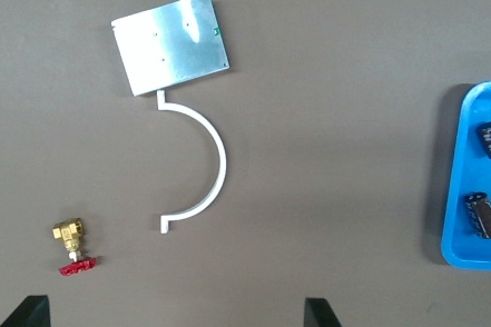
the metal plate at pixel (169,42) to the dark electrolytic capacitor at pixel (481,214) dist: 19.2 inches
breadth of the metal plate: 5.1 inches
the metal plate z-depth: 21.8 inches
